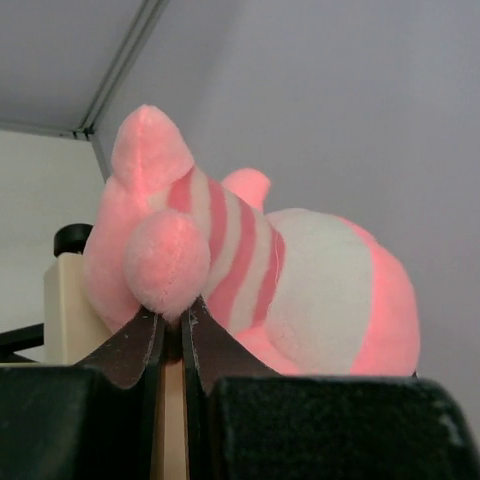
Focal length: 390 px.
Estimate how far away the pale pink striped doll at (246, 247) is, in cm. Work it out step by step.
Real size ≈ 13.4 cm
Endpoints: (99, 210), (412, 289)
Apparent size = √((412 − 99)² + (289 − 210)²) = 323 px
Distance from the camera = focal length × real size / apparent size = 390 × 13.4 / 323 = 16.2 cm
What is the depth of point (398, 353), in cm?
15.5
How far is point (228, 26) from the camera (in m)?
0.598
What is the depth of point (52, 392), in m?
0.033
